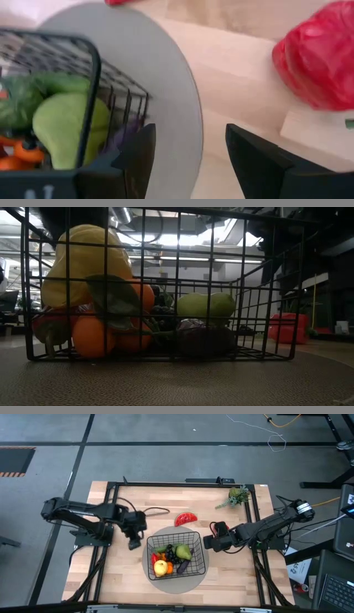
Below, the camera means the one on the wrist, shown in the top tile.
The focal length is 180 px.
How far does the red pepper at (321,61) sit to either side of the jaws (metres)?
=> About 0.090 m right, I think.
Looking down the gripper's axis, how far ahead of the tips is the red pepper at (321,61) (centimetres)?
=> 2.5 cm forward.
